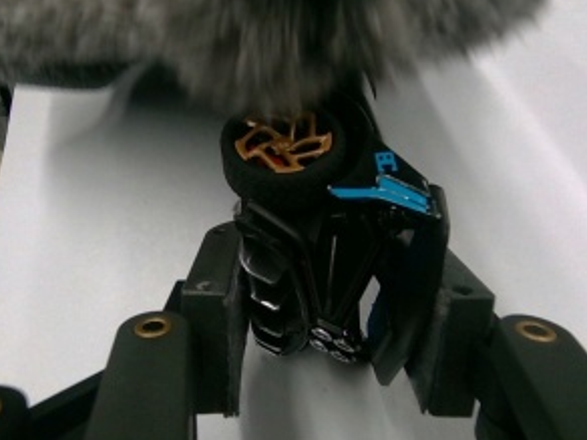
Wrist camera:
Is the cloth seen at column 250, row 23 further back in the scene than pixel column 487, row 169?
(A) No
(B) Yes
(A)
